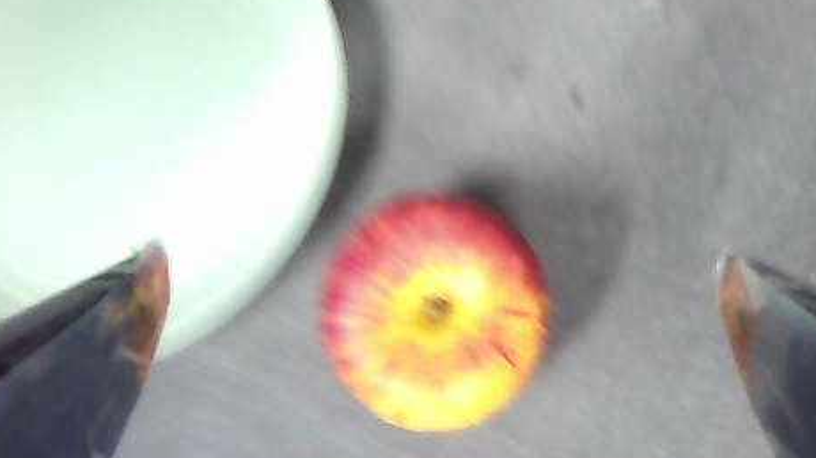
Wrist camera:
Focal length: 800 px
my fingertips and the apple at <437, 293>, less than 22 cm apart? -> yes
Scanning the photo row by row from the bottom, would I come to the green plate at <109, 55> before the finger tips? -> no
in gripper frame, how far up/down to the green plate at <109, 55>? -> 2.5 cm down
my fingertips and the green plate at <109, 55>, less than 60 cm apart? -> yes
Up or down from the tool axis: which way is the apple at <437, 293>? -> down
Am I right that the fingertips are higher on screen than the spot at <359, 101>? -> no
